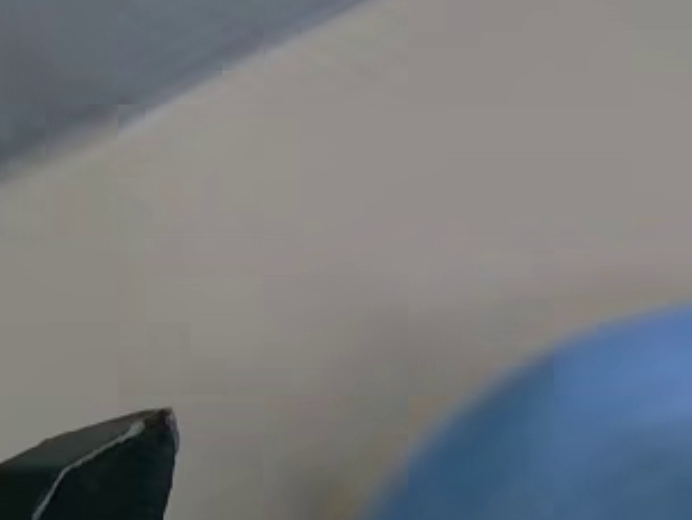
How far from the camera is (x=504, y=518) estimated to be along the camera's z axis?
0.140 m

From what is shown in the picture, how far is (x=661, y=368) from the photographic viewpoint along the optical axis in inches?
6.25

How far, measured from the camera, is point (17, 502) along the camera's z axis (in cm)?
7.2

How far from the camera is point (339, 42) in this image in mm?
304

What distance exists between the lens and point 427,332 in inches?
7.33

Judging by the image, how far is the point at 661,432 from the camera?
0.502ft

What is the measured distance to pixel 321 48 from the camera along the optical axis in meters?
0.301

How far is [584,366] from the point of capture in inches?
6.16

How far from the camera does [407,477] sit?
143mm
